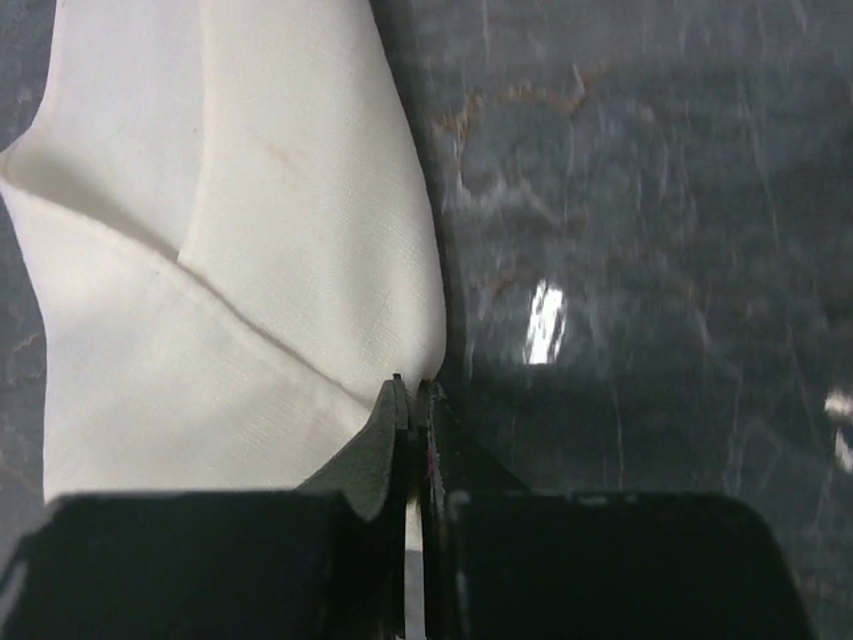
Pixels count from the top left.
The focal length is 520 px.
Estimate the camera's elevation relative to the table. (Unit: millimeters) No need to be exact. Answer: 128 mm
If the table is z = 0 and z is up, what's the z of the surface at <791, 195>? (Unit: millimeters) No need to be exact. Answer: 0 mm
